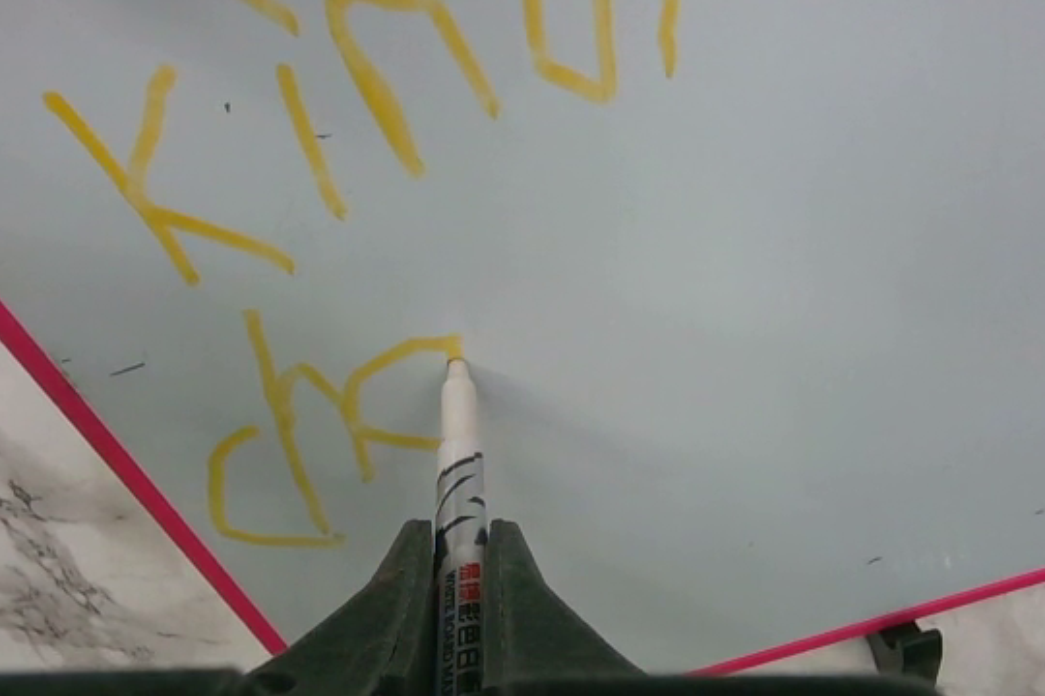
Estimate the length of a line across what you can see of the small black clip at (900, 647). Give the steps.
Physical span ≈ 2.5 cm
Endpoints: (867, 641), (941, 656)
Span in the image = sqrt((941 - 867)^2 + (656 - 641)^2) = 76 px
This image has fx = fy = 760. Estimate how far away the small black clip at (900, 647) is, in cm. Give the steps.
Depth = focal length * physical span / span in the image = 760 * 2.5 / 76 = 25.0 cm
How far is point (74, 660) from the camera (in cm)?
32.3
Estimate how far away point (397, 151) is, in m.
0.153
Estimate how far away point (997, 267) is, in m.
0.181
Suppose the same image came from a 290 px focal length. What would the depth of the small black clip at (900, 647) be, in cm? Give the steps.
Depth = focal length * physical span / span in the image = 290 * 2.5 / 76 = 9.5 cm
